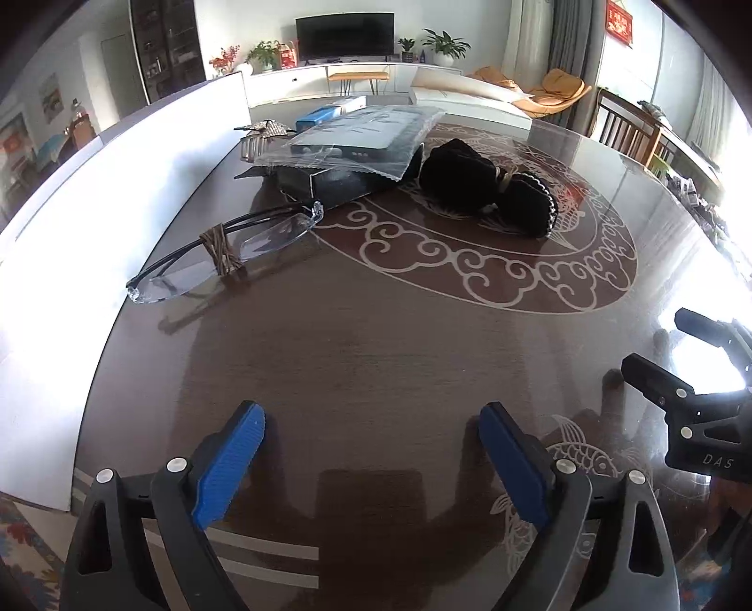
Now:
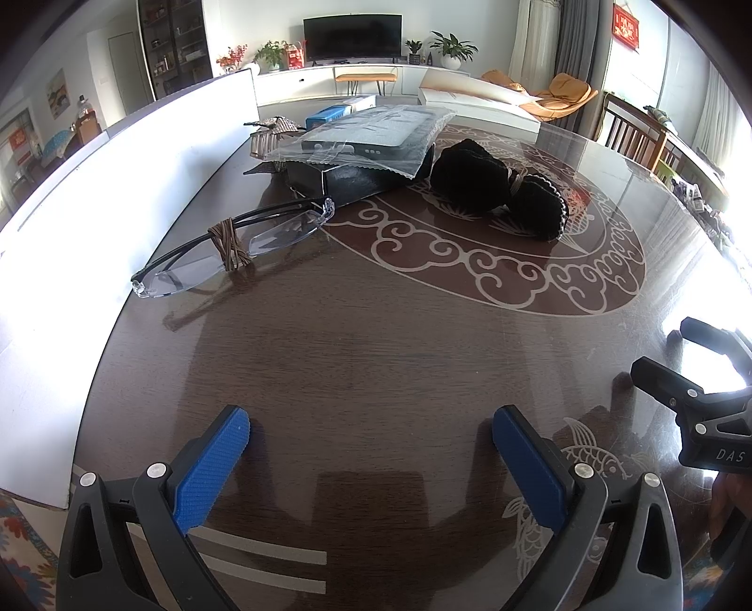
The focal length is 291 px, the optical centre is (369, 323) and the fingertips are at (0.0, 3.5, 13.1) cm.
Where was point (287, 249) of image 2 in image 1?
[277, 252]
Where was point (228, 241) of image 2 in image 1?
[220, 246]
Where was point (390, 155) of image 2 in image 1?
[377, 158]
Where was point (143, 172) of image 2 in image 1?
[135, 180]
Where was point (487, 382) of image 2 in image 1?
[473, 380]
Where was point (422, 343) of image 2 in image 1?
[408, 342]
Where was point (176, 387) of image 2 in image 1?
[172, 390]
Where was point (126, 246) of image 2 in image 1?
[120, 253]
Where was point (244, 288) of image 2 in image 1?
[236, 291]
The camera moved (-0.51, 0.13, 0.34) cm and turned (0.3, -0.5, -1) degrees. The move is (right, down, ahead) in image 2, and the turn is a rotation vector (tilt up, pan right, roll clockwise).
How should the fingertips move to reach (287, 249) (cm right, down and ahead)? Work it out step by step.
In image 1: (277, 252)
Lens distortion: small
Without the rotation = (277, 252) rotated by (-0.3, 0.5, 1) degrees = (281, 252)
Parallax in x = 281 − 287 = -6 px, too small to triangulate
Estimated depth ≈ 17.7 cm
Right of the camera ≈ -5.2 cm
Down from the camera ≈ -4.8 cm
Offset = (right, down, depth) − fingertips = (-5.2, -4.8, 17.7) − (0.0, 3.5, 13.1) = (-5.2, -8.3, 4.6) cm
Between the fingers? no
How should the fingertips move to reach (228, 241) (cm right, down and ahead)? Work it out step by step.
In image 1: (220, 246)
Lens distortion: too large to triangulate
Estimated depth ≈ 15.3 cm
Right of the camera ≈ -8.3 cm
Down from the camera ≈ -4.9 cm
Offset = (right, down, depth) − fingertips = (-8.3, -4.9, 15.3) − (0.0, 3.5, 13.1) = (-8.3, -8.4, 2.2) cm
Between the fingers? no
